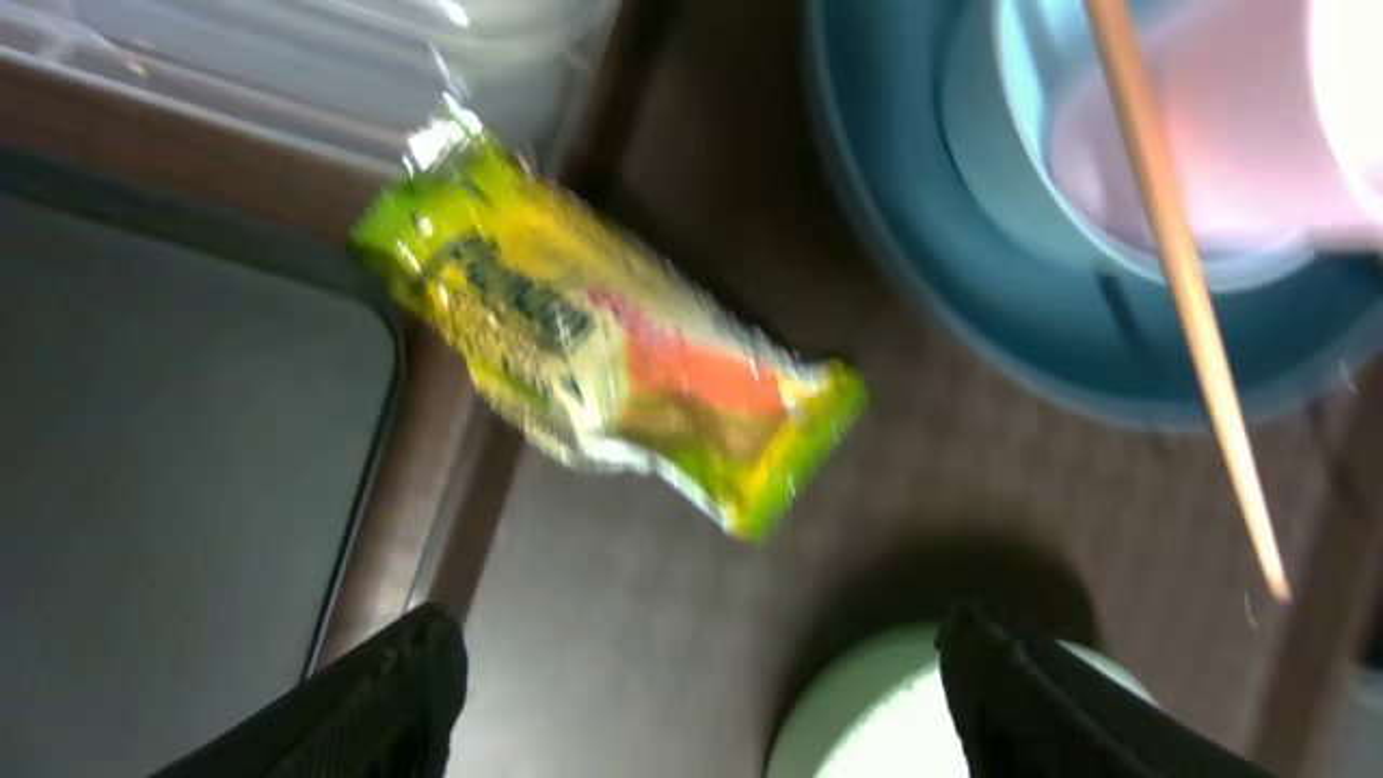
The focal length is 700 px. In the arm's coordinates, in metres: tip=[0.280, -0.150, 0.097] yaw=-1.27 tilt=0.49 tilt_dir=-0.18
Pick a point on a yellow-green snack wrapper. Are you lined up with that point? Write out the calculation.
Yellow-green snack wrapper: pixel (636, 381)
Going straight down, the gripper lands at: (604, 500)
Offset right in the image: about 0.006 m
Offset up in the image: about 0.034 m
Image right, in the arm's axes = (cos(yaw), sin(yaw)) = (cos(-1.27), sin(-1.27)) = (0.296, -0.955)
Image up, in the arm's axes = (-sin(yaw), cos(yaw)) = (0.955, 0.296)
Move = offset right * image right + offset up * image up = 0.006 * (0.296, -0.955) + 0.034 * (0.955, 0.296) = (0.034, 0.004) m
Goal = tip + move = (0.280, -0.150) + (0.034, 0.004) = (0.314, -0.146) m
Distance to move = sqrt(0.034^2 + 0.004^2) = 0.034 m
Lined up (within 0.02 m)? 0.034 >= 0.02, so no
